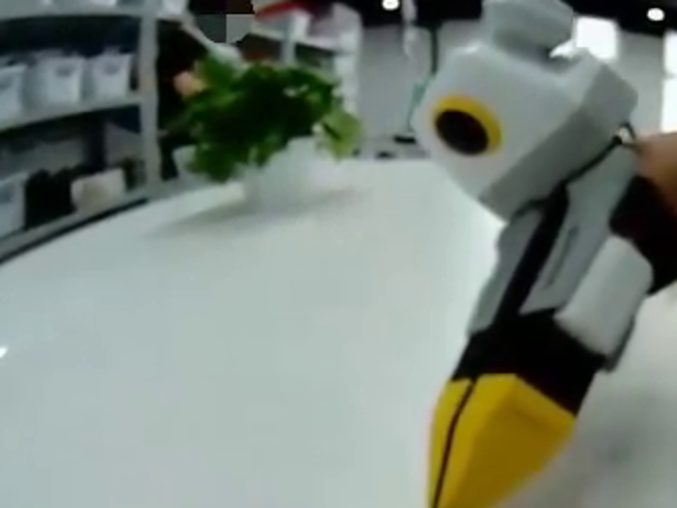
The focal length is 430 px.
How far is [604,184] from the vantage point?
0.12 m

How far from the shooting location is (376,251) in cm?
48.4

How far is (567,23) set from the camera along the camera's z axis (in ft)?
0.42

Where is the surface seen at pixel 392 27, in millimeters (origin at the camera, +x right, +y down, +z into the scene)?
(494, -2731, 4680)

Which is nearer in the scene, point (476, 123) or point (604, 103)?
point (604, 103)

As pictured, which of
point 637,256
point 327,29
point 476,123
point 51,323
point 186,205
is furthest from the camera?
point 327,29

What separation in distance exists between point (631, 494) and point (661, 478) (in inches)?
0.83

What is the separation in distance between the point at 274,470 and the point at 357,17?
198.51 inches

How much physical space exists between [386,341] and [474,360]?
0.14 metres

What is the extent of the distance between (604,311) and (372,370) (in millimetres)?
168

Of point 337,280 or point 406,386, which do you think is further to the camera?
point 337,280

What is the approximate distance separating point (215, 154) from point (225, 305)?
0.47 metres

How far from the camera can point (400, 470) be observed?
0.17 m

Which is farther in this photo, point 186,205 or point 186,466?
point 186,205

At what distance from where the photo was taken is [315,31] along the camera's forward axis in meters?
3.75

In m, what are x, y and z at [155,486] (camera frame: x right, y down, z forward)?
(-0.090, 0.099, 0.168)

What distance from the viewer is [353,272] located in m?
0.42

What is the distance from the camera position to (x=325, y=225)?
630 millimetres

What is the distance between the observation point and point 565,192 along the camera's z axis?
14.8 centimetres

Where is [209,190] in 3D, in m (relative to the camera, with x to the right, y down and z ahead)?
(-0.392, -0.202, 1.272)

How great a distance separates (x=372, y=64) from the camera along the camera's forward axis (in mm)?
4864

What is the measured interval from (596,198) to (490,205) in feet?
0.18

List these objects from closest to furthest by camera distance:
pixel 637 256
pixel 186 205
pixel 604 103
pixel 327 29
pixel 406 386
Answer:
pixel 637 256 → pixel 604 103 → pixel 406 386 → pixel 186 205 → pixel 327 29
